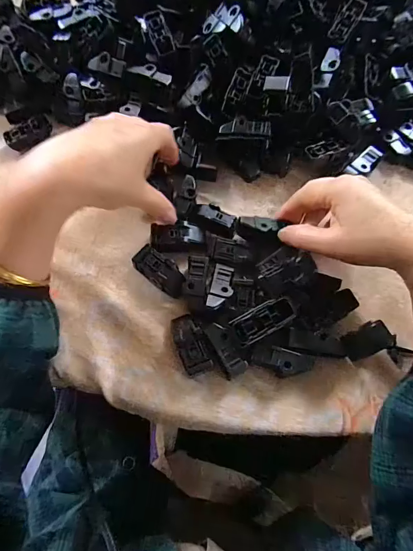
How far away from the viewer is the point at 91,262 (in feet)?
1.037

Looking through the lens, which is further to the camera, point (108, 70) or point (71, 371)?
point (108, 70)

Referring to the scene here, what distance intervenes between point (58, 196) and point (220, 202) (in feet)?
0.549

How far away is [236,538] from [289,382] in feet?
0.852

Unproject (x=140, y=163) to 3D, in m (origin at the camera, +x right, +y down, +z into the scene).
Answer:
(-0.047, -0.079, 0.252)

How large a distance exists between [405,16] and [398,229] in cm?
27.7

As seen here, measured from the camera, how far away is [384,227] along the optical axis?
24.4cm

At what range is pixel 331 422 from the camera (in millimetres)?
277

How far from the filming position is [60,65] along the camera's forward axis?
35.5 centimetres

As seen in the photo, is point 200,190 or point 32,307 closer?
point 32,307

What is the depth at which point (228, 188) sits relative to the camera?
1.157ft

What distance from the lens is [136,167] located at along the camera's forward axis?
0.814 feet

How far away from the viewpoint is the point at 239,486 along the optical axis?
0.433 meters

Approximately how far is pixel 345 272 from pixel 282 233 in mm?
72

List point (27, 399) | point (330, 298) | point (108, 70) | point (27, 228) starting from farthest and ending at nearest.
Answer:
point (108, 70) → point (330, 298) → point (27, 399) → point (27, 228)

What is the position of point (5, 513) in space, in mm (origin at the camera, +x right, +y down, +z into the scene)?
(-136, 161, 241)

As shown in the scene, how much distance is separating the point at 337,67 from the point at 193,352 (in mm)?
296

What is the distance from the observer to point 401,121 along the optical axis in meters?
0.374

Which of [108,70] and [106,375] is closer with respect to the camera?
[106,375]

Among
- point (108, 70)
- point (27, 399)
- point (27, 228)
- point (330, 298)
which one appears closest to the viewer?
point (27, 228)

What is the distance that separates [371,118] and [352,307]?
0.616ft

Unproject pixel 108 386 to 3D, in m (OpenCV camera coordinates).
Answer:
(-0.076, 0.086, 0.276)

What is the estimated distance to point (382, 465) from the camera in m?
0.264
